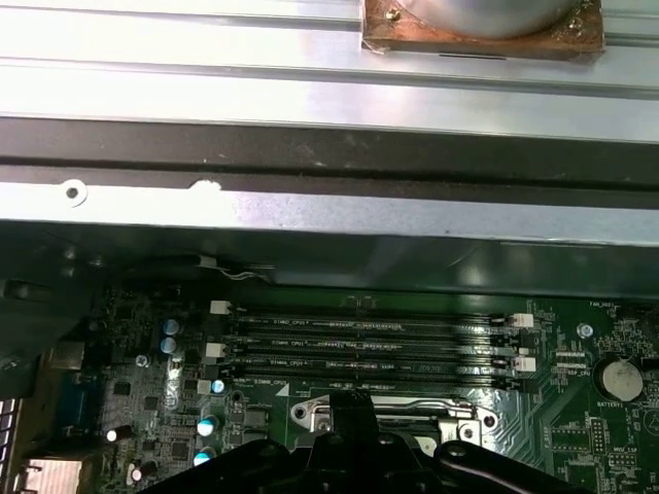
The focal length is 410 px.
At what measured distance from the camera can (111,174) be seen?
71mm

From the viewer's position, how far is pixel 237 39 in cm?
27.1

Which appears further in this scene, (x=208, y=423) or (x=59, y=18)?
(x=59, y=18)

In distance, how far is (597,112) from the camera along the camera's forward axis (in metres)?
0.262

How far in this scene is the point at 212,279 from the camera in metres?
0.206

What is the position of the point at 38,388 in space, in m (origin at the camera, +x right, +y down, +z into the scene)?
(-0.128, 0.061, 0.179)

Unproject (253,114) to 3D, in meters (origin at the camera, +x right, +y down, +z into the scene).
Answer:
(-0.047, -0.087, 0.260)

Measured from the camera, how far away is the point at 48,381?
0.184 metres

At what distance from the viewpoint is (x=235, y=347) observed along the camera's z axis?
0.660 ft

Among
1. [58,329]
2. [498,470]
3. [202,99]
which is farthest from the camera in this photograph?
[202,99]

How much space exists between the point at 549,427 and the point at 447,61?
226 mm

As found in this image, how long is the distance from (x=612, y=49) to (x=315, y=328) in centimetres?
26.9

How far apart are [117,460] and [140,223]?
0.181 meters

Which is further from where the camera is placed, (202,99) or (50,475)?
(202,99)

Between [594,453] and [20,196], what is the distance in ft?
0.826

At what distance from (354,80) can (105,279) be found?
19.0cm

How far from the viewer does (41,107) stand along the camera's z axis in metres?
0.262

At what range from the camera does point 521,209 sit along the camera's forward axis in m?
0.070

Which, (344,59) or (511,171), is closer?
(511,171)

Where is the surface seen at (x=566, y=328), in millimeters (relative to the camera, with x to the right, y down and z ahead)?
(126, 41, 213)

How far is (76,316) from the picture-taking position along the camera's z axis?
16.3 cm

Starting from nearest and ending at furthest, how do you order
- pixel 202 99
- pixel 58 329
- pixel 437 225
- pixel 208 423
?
1. pixel 437 225
2. pixel 58 329
3. pixel 208 423
4. pixel 202 99

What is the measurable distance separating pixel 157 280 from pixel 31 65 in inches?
7.37
